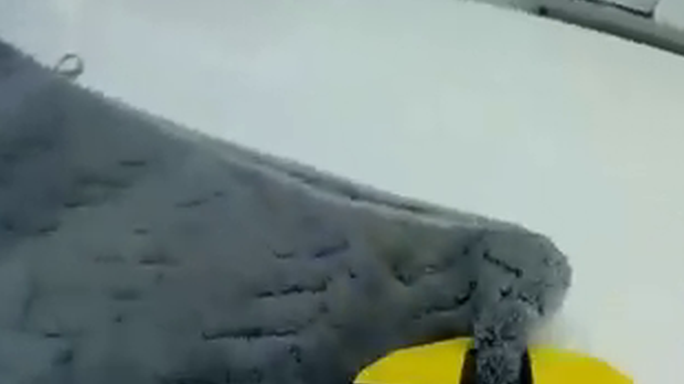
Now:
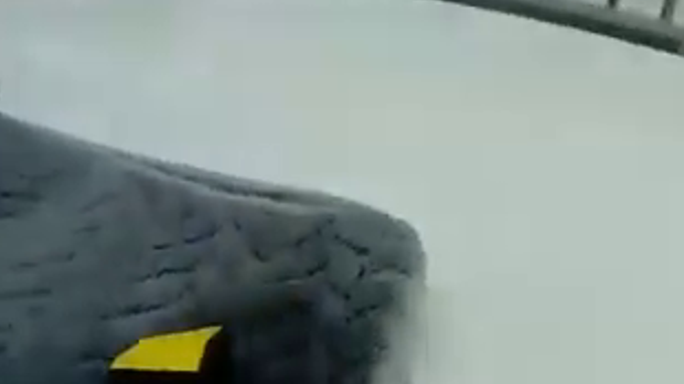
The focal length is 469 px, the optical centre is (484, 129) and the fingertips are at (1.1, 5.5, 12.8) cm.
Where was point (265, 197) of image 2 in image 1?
[400, 208]
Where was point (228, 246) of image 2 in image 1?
[364, 263]
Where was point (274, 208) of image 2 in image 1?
[413, 222]
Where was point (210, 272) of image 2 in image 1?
[345, 293]
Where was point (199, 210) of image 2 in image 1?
[325, 218]
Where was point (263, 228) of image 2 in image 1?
[403, 244]
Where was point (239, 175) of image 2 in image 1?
[357, 180]
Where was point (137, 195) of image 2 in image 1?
[248, 194]
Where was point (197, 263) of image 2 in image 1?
[329, 282]
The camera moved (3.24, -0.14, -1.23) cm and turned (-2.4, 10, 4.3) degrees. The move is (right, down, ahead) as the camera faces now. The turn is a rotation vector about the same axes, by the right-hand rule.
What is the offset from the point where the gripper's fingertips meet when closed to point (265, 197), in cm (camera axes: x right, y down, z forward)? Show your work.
Same point in image 1: (400, 208)
Lens distortion: too large to triangulate
Depth ≈ 18.5 cm
Right of the camera ≈ -9.4 cm
Down from the camera ≈ 2.9 cm
Offset = (right, down, depth) - fingertips = (-9.4, 2.9, 18.5) - (1.1, 5.5, 12.8) = (-10.5, -2.6, 5.7) cm
Between the fingers? no
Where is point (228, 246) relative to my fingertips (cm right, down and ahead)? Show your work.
Same point in image 1: (364, 263)
Lens distortion: too large to triangulate
Depth ≈ 15.0 cm
Right of the camera ≈ -9.4 cm
Down from the camera ≈ 4.3 cm
Offset = (right, down, depth) - fingertips = (-9.4, 4.3, 15.0) - (1.1, 5.5, 12.8) = (-10.5, -1.2, 2.2) cm
Between the fingers? no
